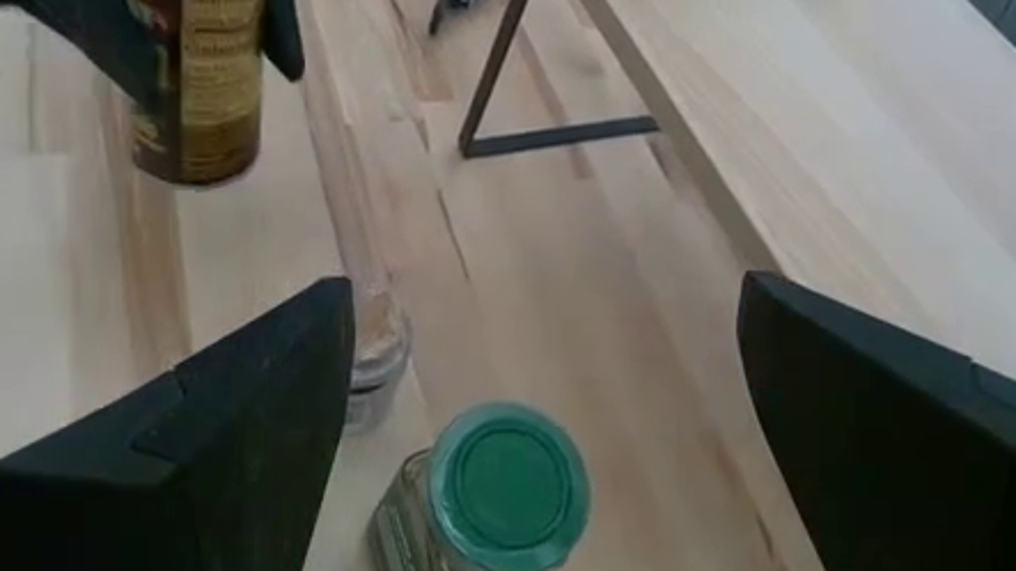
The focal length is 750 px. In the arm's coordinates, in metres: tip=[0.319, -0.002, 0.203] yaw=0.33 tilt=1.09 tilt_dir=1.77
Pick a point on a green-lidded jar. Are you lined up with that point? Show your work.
Green-lidded jar: pixel (480, 514)
Going straight down, the gripper lands at: (424, 526)
Gap right in the picture: about 0.014 m
Gap up in the picture: about 0.003 m
Picture right, in the arm's axes = (cos(yaw), sin(yaw)) = (cos(0.33), sin(0.33)) = (0.946, 0.324)
Picture up, in the arm's axes = (-sin(yaw), cos(yaw)) = (-0.324, 0.946)
Move = gap right * picture right + gap up * picture up = 0.014 * (0.946, 0.324) + 0.003 * (-0.324, 0.946) = (0.012, 0.007) m
Target = tip + move = (0.319, -0.002) + (0.012, 0.007) = (0.331, 0.005) m
Distance to move = sqrt(0.012^2 + 0.007^2) = 0.014 m
Lined up (within 0.02 m)? 0.014 < 0.02, so yes
